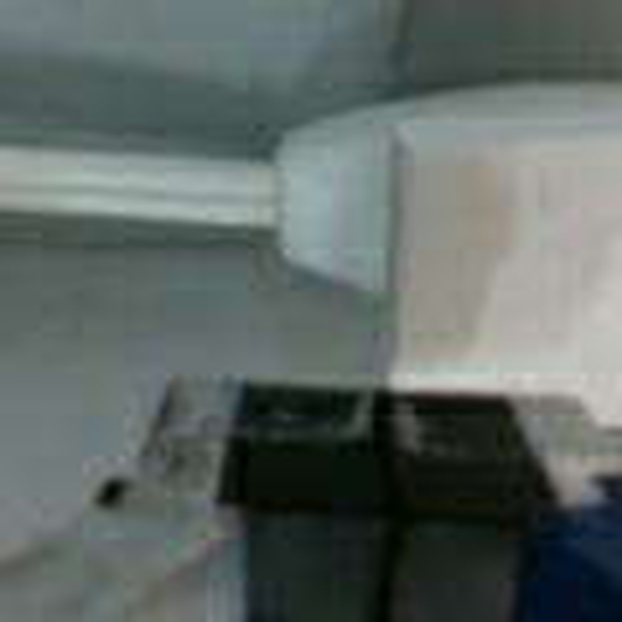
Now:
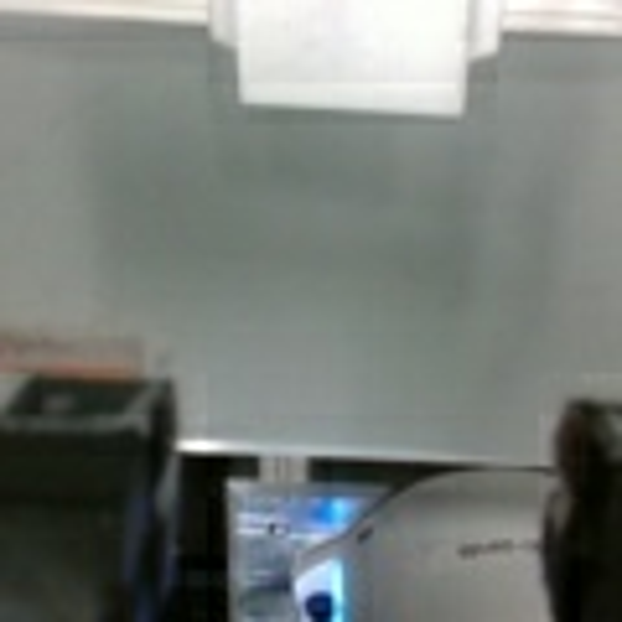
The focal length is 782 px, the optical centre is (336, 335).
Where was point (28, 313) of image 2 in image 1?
out of view
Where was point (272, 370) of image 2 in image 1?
out of view
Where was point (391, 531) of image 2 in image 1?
out of view
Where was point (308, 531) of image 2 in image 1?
out of view
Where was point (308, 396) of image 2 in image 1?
out of view
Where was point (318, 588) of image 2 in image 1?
out of view
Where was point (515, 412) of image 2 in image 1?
out of view
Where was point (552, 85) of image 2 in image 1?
out of view
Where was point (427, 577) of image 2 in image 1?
out of view
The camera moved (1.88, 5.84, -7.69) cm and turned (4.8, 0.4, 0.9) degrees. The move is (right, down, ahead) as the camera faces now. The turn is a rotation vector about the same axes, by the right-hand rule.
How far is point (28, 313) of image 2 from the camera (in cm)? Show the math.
In image 1: out of view, so can't triangulate
Depth by eye ≈ 20.5 cm
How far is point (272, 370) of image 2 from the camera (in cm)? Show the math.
In image 1: out of view, so can't triangulate
Depth by eye ≈ 21.1 cm
